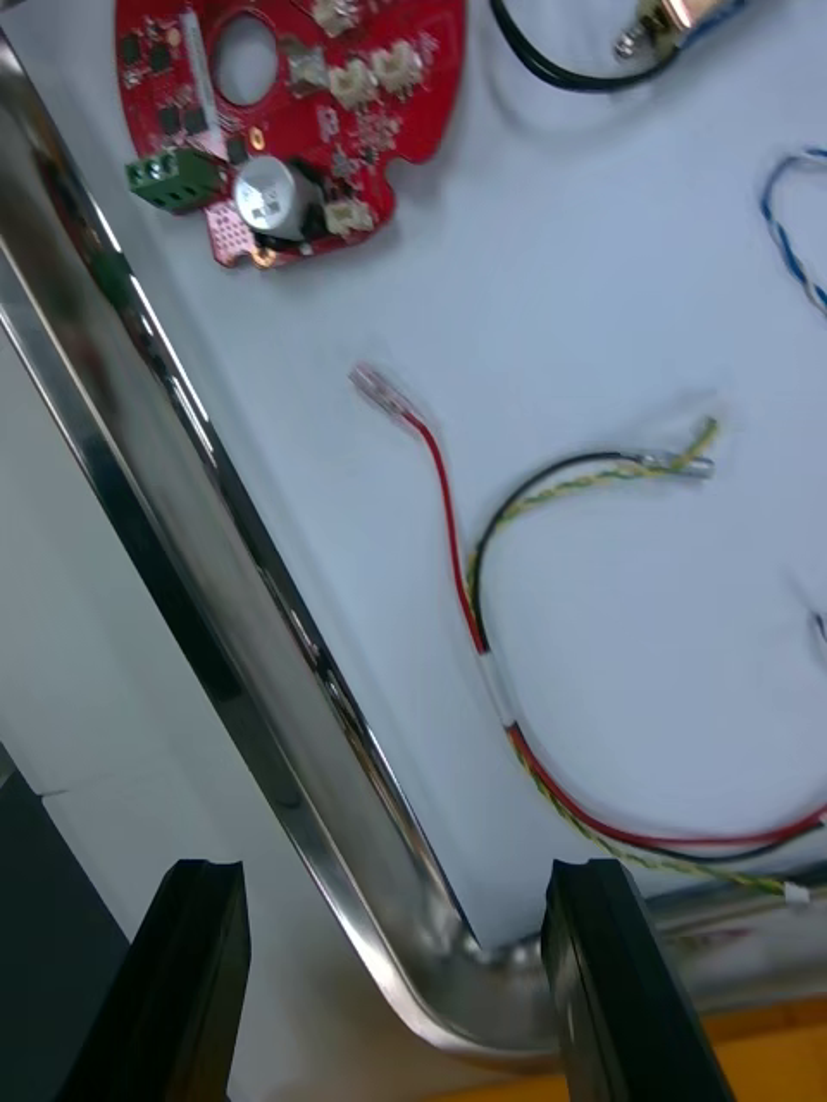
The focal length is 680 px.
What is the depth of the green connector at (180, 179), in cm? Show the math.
Actual size ~ 2.2 cm
Edge pixels: (134, 191), (222, 169)
Apparent size = sqrt((222 - 134)**2 + (191 - 169)**2) = 91 px
Depth = focal length * actual size / apparent size = 680 * 2.2 / 91 = 16.4 cm
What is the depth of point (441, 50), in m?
0.14
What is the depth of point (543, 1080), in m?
0.23
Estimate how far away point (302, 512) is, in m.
0.19
